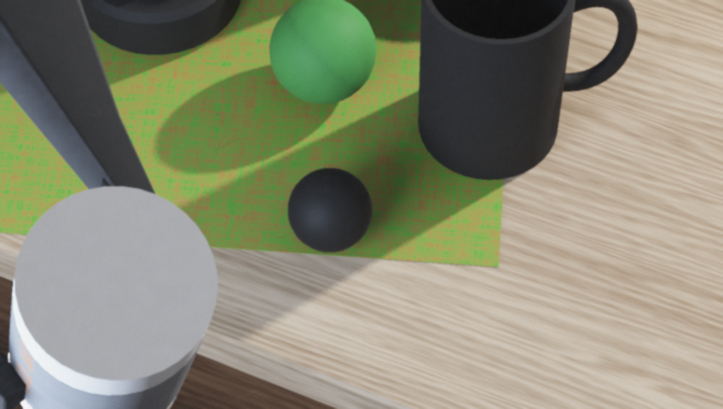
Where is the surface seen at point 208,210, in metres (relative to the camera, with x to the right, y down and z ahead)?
(-0.079, 0.003, 0.963)

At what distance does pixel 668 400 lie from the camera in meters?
0.90

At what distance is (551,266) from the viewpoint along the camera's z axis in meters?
0.94

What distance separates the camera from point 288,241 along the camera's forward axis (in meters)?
0.95

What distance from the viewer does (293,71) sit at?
96.4 centimetres

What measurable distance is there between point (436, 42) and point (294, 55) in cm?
9.2

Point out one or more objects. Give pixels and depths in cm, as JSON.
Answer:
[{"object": "bottle", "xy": [110, 302], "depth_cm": 43.6}, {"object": "mug", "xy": [503, 82], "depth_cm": 90.3}]

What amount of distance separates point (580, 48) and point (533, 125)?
97mm

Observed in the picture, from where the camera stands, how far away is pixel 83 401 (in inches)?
17.82

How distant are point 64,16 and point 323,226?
431mm

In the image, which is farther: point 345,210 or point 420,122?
point 420,122

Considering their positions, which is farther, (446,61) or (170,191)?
(170,191)

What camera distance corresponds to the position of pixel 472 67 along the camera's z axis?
897 mm

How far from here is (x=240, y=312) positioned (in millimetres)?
929

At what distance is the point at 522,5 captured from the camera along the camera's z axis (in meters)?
0.96

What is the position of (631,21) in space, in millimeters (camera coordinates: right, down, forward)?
(135, -92, 932)

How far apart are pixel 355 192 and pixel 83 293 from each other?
492 mm
